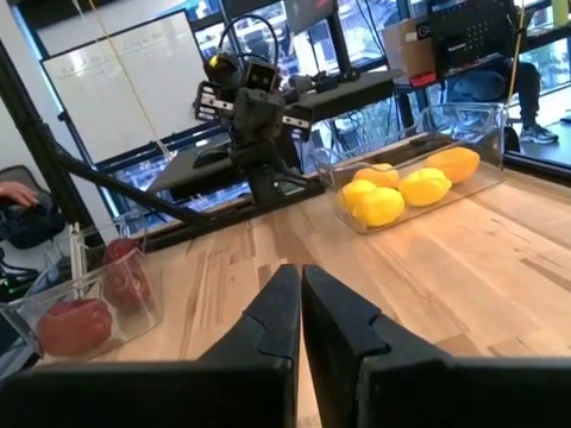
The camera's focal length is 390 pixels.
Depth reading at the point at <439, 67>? 2.177 meters.
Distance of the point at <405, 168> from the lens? 0.600 meters.
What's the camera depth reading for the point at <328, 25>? 1.150 meters.
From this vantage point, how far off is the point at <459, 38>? 2.127 meters.
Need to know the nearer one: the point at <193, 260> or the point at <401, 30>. The point at <193, 260>.
